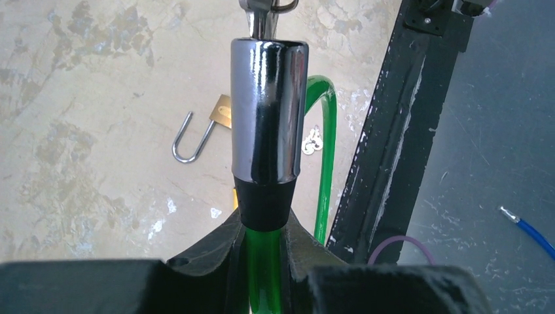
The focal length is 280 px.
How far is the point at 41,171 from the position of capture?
44.4cm

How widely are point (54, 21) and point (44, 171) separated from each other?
0.255m

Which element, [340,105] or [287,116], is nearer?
[287,116]

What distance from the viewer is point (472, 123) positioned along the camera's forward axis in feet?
1.481

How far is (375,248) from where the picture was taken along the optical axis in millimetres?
428

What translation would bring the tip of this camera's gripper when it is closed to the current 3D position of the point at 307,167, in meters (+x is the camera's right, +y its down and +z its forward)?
(0.048, -0.012, 0.301)

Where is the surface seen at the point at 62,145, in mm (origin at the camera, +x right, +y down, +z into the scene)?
(-354, -23, 449)

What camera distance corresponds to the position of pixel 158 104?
1.503 feet

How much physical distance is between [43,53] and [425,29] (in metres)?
0.642

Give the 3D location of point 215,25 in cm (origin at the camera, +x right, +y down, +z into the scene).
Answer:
(-11.3, -22.7, 47.5)

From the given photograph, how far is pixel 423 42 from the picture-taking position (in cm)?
46.8

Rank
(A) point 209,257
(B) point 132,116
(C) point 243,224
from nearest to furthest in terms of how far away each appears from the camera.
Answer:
(A) point 209,257 < (C) point 243,224 < (B) point 132,116

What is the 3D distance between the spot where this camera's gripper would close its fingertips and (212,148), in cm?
32.2

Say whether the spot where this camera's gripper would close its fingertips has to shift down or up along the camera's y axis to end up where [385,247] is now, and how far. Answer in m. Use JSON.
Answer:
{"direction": "down", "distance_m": 0.110}

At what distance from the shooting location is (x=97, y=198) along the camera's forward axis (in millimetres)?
440

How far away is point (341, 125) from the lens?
0.457m

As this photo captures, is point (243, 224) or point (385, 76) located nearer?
point (243, 224)

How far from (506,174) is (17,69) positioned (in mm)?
816

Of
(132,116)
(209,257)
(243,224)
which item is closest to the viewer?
(209,257)

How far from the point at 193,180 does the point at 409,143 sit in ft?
1.142

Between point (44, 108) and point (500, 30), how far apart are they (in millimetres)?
772

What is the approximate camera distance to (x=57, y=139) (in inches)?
17.72

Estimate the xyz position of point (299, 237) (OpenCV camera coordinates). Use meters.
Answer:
(0.006, 0.026, 0.093)

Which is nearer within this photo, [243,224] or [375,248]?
[243,224]

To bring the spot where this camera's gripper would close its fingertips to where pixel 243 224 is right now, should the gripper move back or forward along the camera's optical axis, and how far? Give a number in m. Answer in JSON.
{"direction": "back", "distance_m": 0.047}

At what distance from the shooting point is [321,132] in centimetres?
45.4

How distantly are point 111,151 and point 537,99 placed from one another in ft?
2.294
